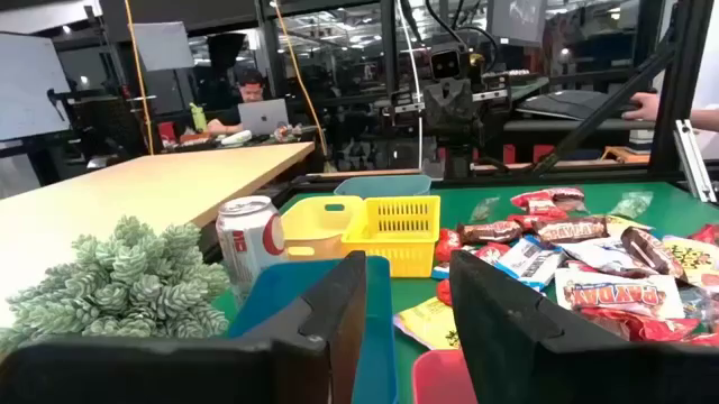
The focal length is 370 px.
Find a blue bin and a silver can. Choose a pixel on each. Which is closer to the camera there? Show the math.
Blue bin: at (385, 185), depth ≈ 66.8 cm
Silver can: at (251, 236), depth ≈ 35.9 cm
Depths: 35.9 < 66.8
Closer: silver can
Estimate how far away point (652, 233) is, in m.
0.462
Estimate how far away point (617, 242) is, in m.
0.426
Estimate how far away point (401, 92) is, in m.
0.591
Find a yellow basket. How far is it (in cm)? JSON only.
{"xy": [393, 230], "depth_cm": 56.0}
